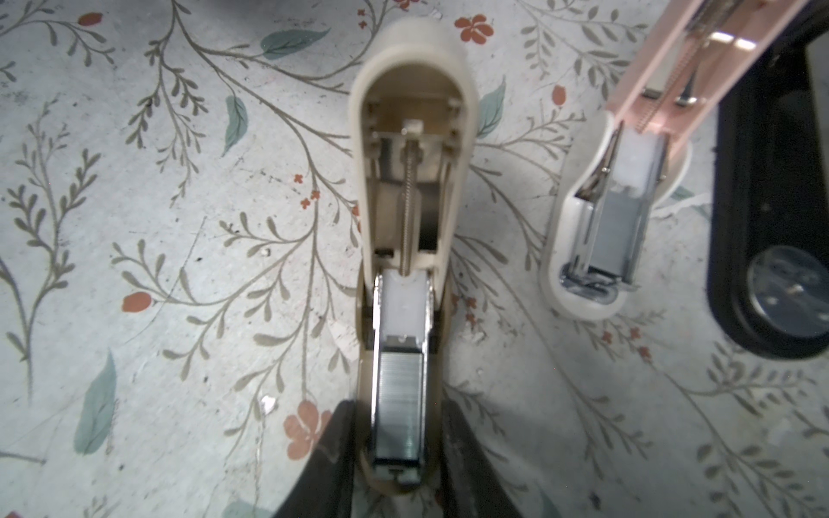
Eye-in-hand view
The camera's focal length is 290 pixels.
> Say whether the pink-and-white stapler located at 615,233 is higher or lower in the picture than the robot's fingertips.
higher
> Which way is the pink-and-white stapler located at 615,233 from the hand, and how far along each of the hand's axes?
0.070 m right, 0.051 m up, 0.023 m forward
